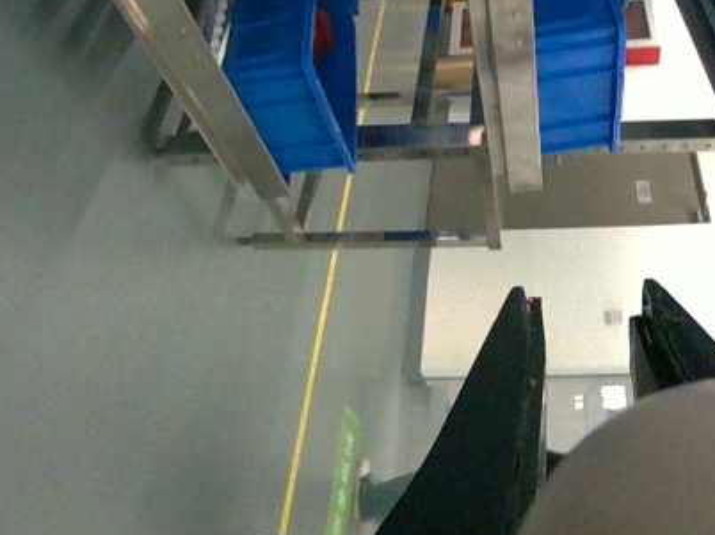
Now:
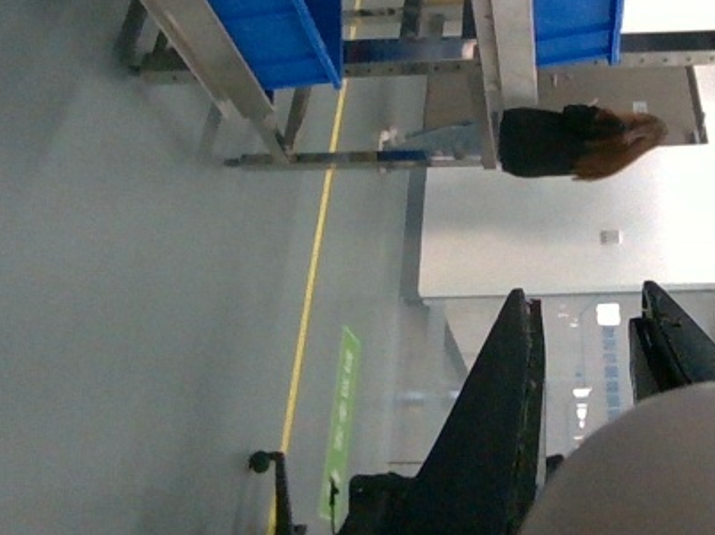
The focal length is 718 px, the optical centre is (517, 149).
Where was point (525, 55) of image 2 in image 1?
[530, 141]
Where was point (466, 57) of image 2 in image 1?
[474, 143]
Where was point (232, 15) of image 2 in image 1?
[255, 103]
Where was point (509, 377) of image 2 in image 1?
on the gripper
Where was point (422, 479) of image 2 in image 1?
on the gripper
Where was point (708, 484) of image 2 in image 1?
on the gripper
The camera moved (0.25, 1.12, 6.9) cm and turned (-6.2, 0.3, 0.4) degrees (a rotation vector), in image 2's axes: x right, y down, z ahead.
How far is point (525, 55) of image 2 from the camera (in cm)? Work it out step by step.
Same point in image 1: (530, 141)
Lens distortion: small
Corrected for the turn = (530, 141) rotated by (6.2, -0.3, -0.4) degrees = (526, 63)
Shift in y = 63 − 55 = 8 px, too small to triangulate
Depth by eye ≈ 132.4 cm
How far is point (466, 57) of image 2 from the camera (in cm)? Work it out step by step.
Same point in image 1: (474, 143)
Lens distortion: small
Corrected for the turn = (474, 143) rotated by (6.2, -0.3, -0.4) degrees = (470, 65)
Shift in y = 65 − 57 = 8 px, too small to triangulate
Depth by eye ≈ 154.5 cm
